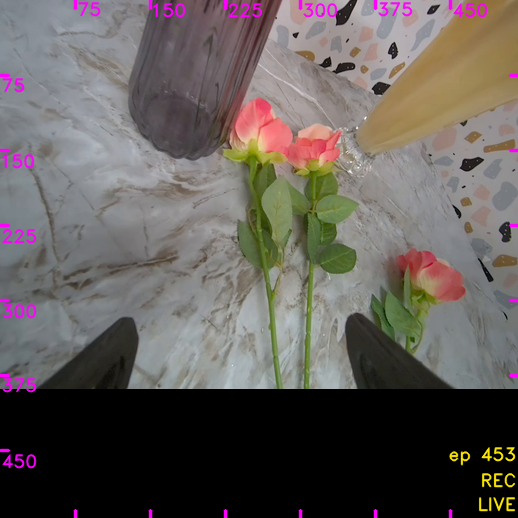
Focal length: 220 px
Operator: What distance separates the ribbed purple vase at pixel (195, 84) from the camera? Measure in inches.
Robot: 6.2 inches
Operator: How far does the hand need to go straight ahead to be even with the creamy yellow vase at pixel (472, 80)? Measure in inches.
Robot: 7.6 inches
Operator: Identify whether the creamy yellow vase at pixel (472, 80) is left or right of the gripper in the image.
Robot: right
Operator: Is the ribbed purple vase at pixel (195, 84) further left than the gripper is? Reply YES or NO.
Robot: YES
